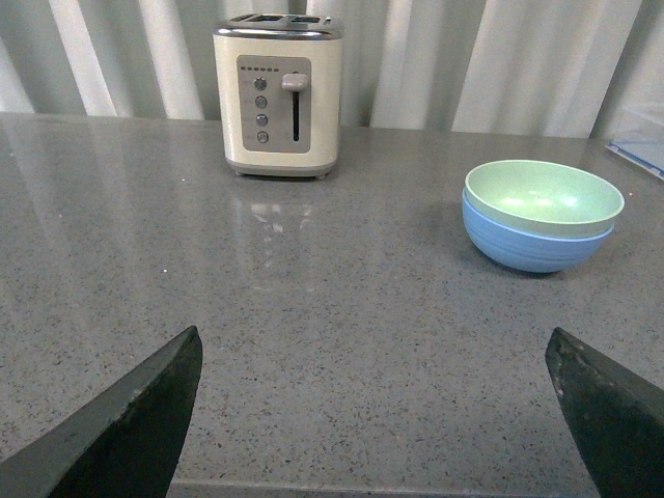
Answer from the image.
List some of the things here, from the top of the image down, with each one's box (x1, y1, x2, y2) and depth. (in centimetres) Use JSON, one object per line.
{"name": "cream toaster", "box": [214, 13, 343, 177], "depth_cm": 47.1}
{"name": "green bowl", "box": [465, 160, 625, 239], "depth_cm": 44.2}
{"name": "blue bowl", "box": [463, 189, 614, 273], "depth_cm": 35.9}

